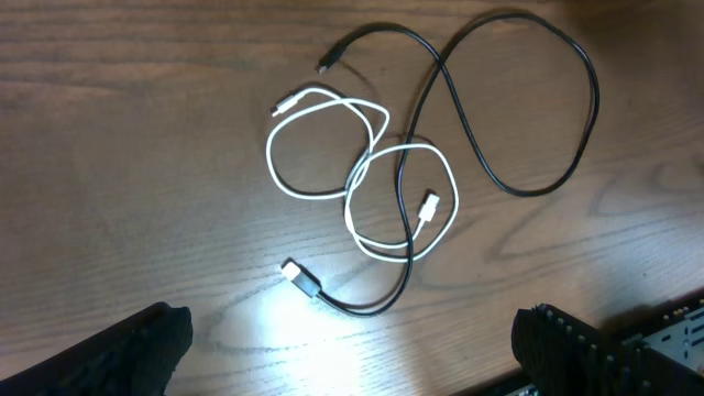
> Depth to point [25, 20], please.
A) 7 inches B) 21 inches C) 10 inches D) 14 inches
C) 10 inches
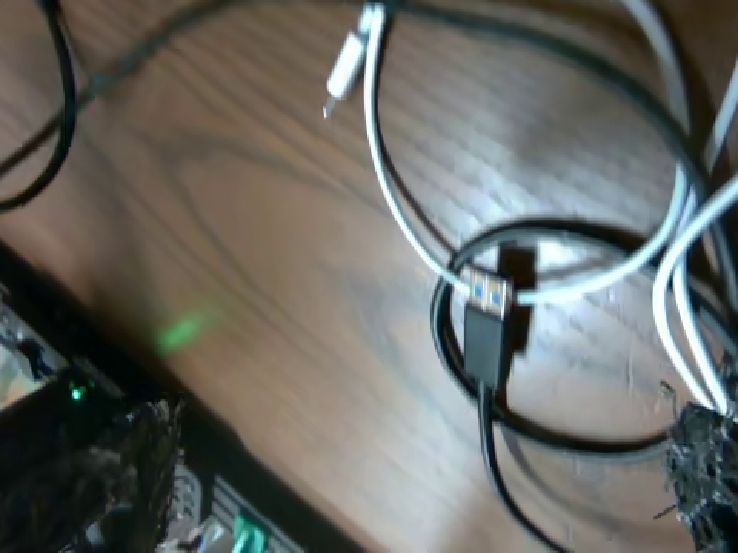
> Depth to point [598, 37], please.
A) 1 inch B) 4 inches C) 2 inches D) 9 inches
B) 4 inches
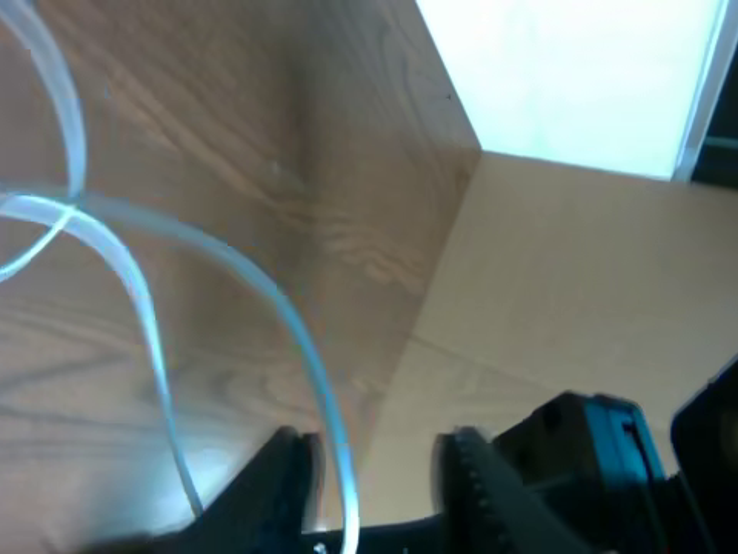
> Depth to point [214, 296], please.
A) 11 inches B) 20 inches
B) 20 inches
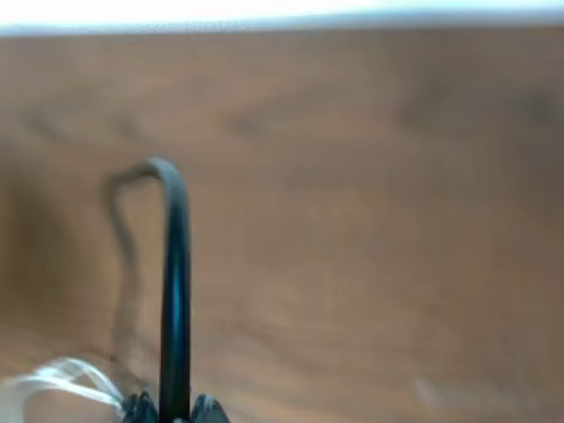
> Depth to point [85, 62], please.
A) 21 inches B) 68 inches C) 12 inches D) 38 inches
A) 21 inches
